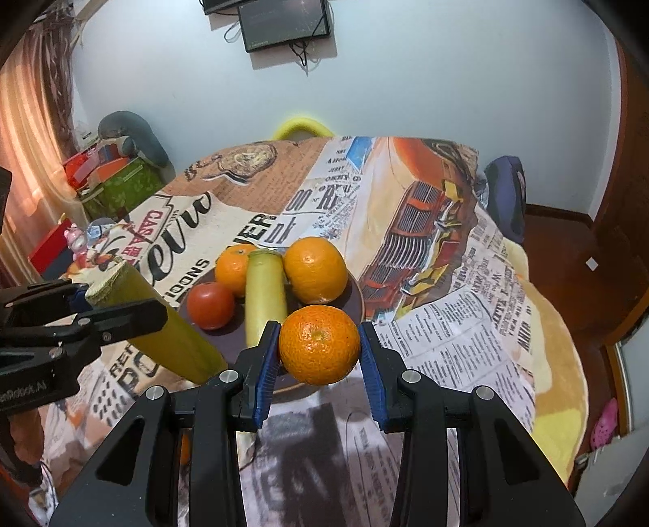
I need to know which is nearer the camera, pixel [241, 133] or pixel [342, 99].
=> pixel [342, 99]
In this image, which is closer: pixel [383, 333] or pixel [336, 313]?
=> pixel [336, 313]
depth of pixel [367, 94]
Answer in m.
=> 0.963
